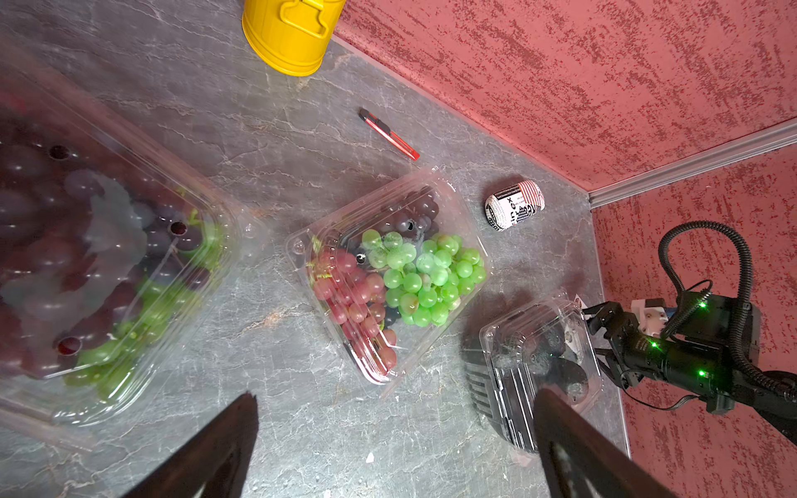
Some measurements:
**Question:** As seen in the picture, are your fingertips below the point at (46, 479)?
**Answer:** No.

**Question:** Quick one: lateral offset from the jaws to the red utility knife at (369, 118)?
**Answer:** 0.034m to the left.

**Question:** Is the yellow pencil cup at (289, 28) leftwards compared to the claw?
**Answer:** Yes.

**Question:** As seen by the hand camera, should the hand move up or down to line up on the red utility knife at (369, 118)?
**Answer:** Up.

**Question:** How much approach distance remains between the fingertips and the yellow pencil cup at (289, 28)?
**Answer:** About 0.277m.

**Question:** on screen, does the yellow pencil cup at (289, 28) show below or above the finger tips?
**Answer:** Above.

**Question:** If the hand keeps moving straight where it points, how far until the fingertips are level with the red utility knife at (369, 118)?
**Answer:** About 0.342m.

